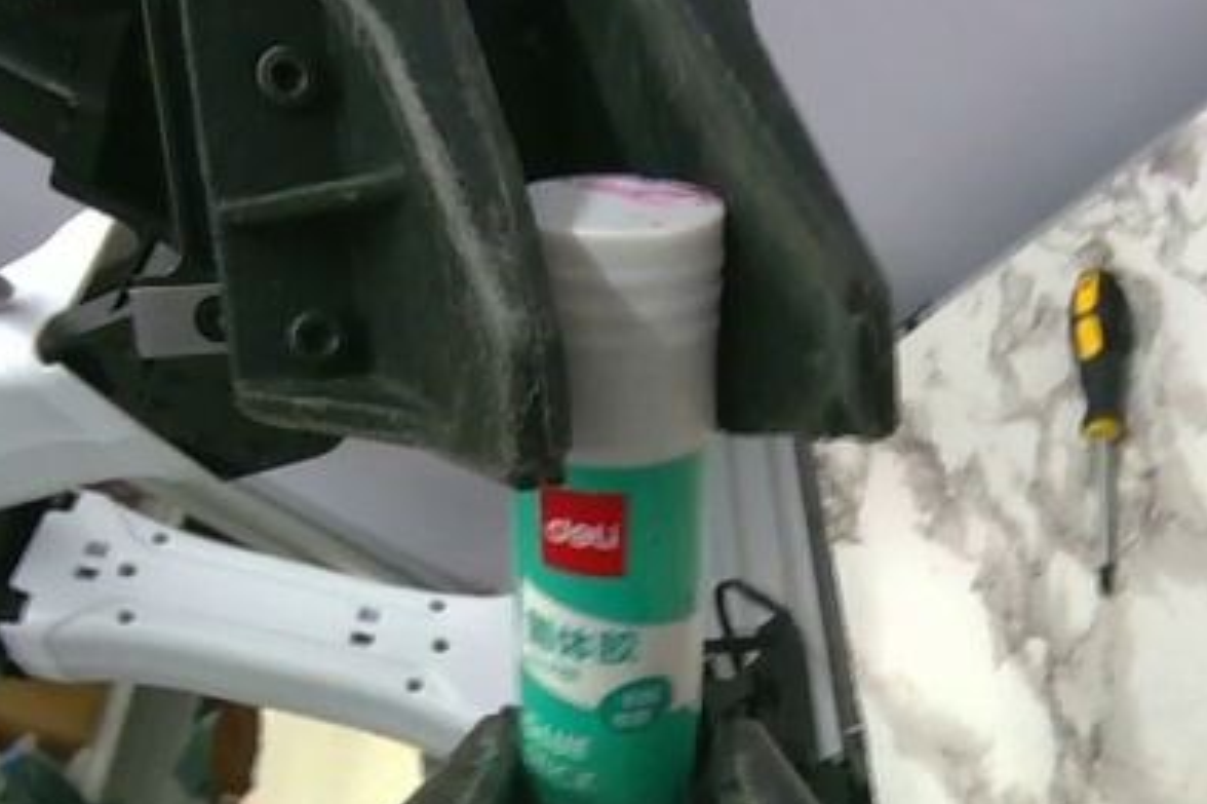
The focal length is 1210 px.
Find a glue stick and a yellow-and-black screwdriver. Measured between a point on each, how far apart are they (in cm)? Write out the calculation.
Glue stick: pixel (605, 543), depth ≈ 11.2 cm
Yellow-and-black screwdriver: pixel (1097, 312), depth ≈ 52.2 cm
Gap in the image plane ≈ 22.0 cm
Depth gap = 52.2 − 11.2 = 41.0 cm
Distance = √(gap in the image plane² + depth gap²) = √(22.0² + 41.0²) = 46.5 cm
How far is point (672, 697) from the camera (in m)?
0.124
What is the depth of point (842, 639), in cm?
58.3
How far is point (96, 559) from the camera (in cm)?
44.3
